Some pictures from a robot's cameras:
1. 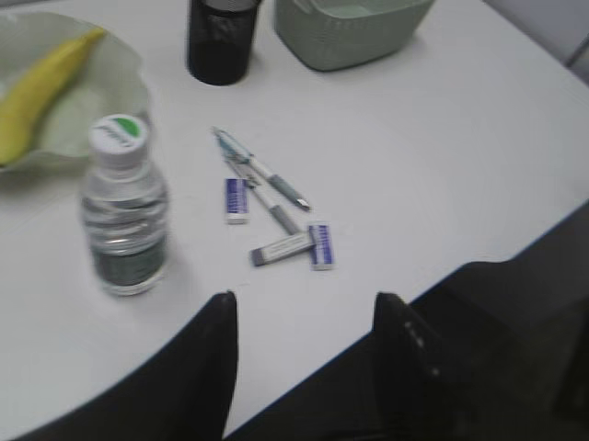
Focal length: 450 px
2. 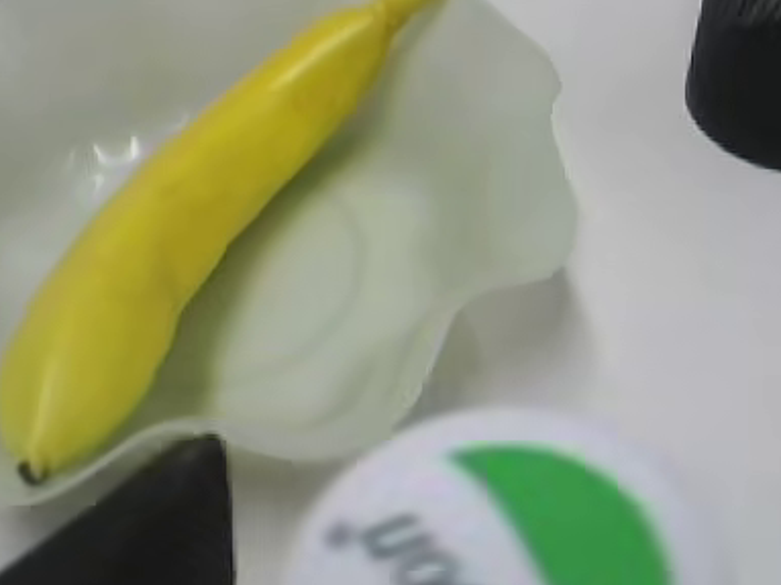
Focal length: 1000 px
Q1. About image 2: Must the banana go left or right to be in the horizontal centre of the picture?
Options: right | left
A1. right

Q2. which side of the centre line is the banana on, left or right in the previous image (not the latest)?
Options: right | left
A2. left

